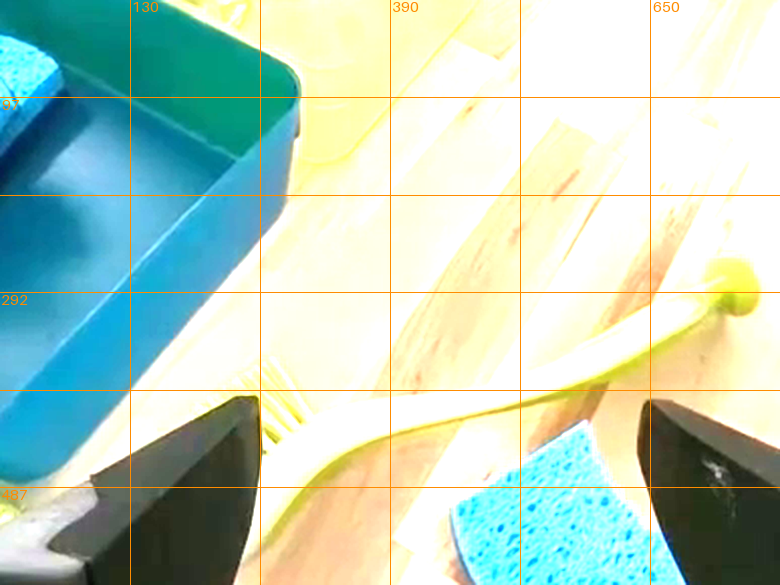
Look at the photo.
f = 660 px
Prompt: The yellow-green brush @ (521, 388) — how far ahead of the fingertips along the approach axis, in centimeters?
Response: Still 15 centimeters.

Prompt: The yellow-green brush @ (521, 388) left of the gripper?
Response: no

